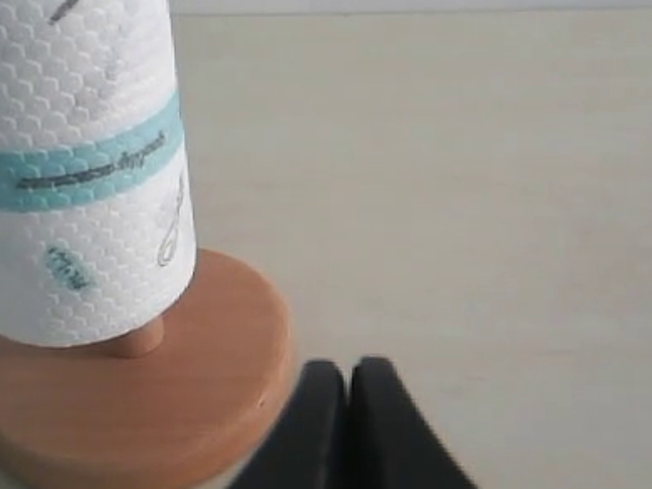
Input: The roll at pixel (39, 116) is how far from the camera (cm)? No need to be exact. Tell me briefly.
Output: 21 cm from the camera.
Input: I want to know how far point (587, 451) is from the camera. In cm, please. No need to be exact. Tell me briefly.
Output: It's 31 cm away.
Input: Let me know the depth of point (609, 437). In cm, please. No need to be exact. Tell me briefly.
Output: Close to 32 cm.
